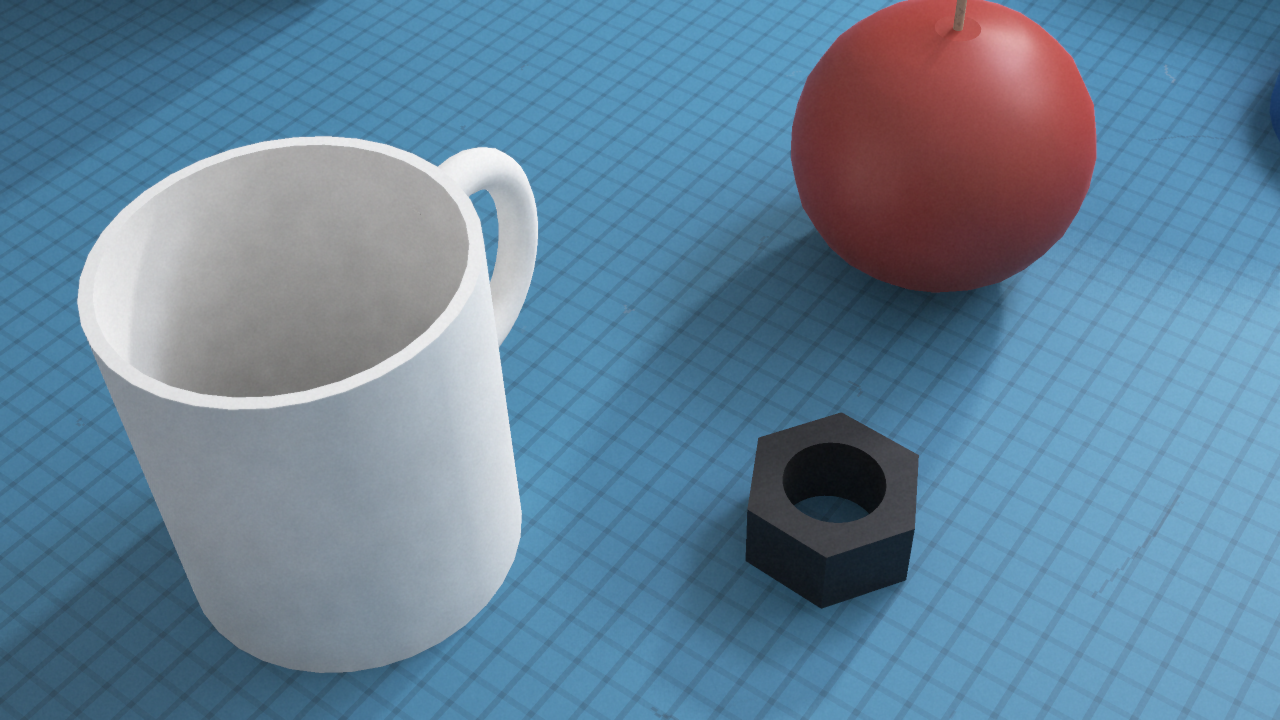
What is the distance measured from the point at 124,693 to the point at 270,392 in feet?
0.27

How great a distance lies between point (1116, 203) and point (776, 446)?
0.516 feet

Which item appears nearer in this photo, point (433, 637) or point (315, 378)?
point (433, 637)

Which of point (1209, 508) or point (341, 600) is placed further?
point (1209, 508)

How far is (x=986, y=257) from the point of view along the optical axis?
0.38 metres

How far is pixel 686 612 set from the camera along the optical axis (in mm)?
350

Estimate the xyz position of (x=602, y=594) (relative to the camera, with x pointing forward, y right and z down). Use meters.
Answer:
(0.355, -0.009, 0.056)

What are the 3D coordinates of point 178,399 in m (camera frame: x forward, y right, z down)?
(0.279, -0.086, 0.007)

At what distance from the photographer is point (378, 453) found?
295mm

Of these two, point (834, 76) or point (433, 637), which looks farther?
point (834, 76)

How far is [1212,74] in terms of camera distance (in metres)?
0.49

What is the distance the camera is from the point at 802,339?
41.2cm

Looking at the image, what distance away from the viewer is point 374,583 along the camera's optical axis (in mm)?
321

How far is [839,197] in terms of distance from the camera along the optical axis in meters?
0.39

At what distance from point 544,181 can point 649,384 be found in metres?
0.09

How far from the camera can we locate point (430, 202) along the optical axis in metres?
0.33

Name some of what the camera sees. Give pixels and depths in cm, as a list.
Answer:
- nut [844, 473]: 36.6 cm

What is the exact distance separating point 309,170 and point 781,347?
0.14 metres
